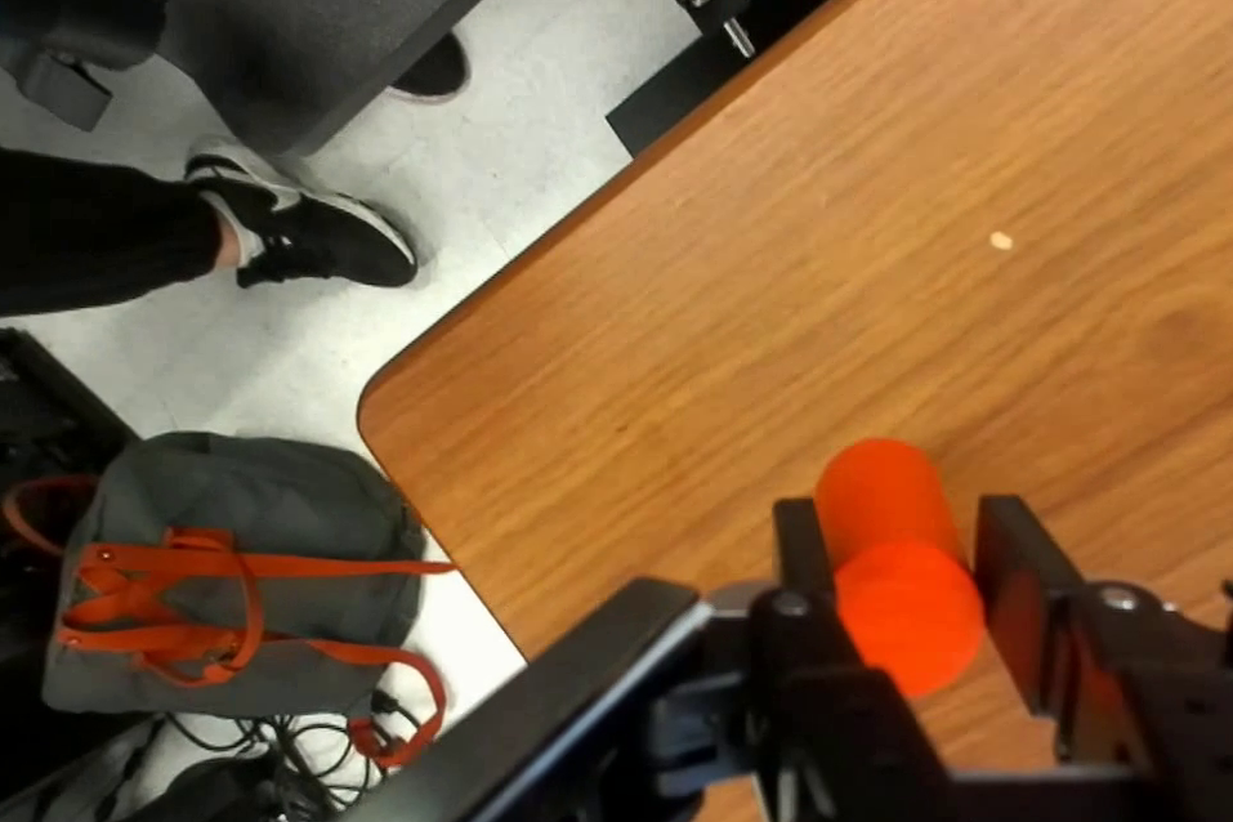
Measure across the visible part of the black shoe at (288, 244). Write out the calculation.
Actual size: about 10.4 cm
Edges: (272, 280), (315, 189)
Apparent size = sqrt((315 - 272)^2 + (280 - 189)^2) = 101 px
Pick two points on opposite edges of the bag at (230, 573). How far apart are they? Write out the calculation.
Actual size: about 29.4 cm
Edges: (205, 712), (254, 440)
Apparent size = sqrt((254 - 205)^2 + (712 - 440)^2) = 276 px
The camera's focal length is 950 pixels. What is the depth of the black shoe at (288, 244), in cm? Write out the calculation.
Depth = focal length * actual size / apparent size = 950 * 10.4 / 101 = 97.8 cm
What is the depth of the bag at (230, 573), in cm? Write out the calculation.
Depth = focal length * actual size / apparent size = 950 * 29.4 / 276 = 101.2 cm
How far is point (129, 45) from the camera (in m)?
0.28
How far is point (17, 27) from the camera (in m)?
0.27
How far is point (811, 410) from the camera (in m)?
0.27
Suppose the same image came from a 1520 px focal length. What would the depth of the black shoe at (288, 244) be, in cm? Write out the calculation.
Depth = focal length * actual size / apparent size = 1520 * 10.4 / 101 = 156.5 cm
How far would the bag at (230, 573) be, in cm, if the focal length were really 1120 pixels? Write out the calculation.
Depth = focal length * actual size / apparent size = 1120 * 29.4 / 276 = 119.3 cm
